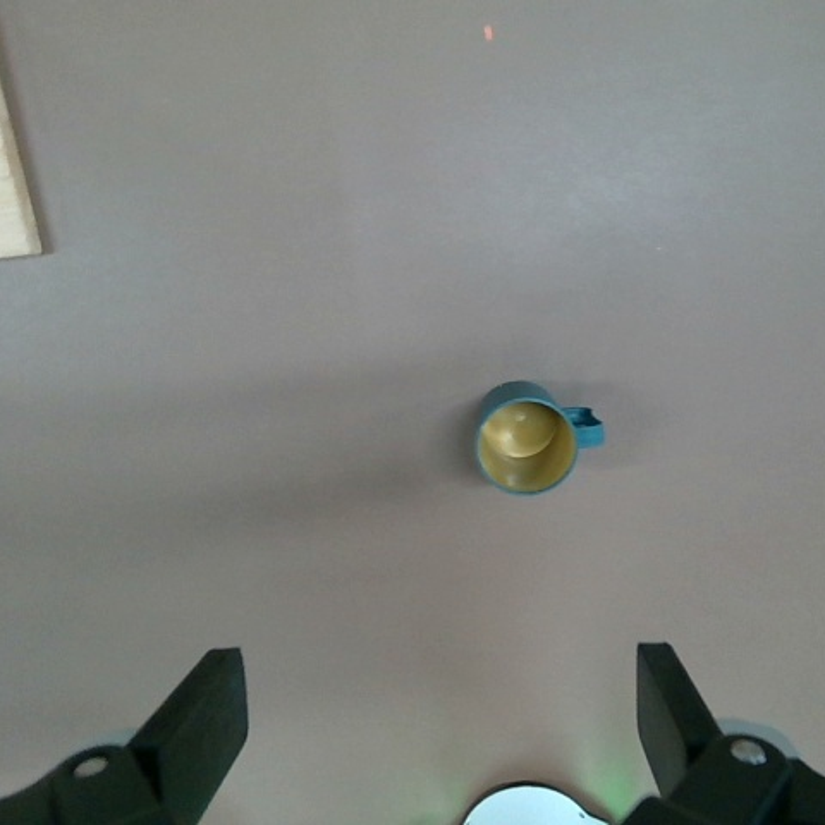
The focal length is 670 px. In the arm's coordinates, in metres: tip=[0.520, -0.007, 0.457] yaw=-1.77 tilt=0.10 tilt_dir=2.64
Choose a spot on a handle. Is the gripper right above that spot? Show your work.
Handle: pixel (586, 425)
Spot straight below the gripper: (483, 373)
Offset right in the picture ≈ 0.088 m
Offset up in the picture ≈ -0.035 m
Picture right, in the arm's axes = (cos(yaw), sin(yaw)) = (cos(-1.77), sin(-1.77)) = (-0.198, -0.980)
Picture up, in the arm's axes = (-sin(yaw), cos(yaw)) = (0.980, -0.198)
Move = offset right × picture right + offset up × picture up = 0.088 × (-0.198, -0.980) + (-0.035) × (0.980, -0.198) = (-0.052, -0.079) m
New position = tip + move = (0.520, -0.007) + (-0.052, -0.079) = (0.468, -0.086) m
Length of the move = √((-0.052)² + (-0.079)²) = 0.095 m
Lined up (within 0.02 m)? 0.095 ≥ 0.02, so no
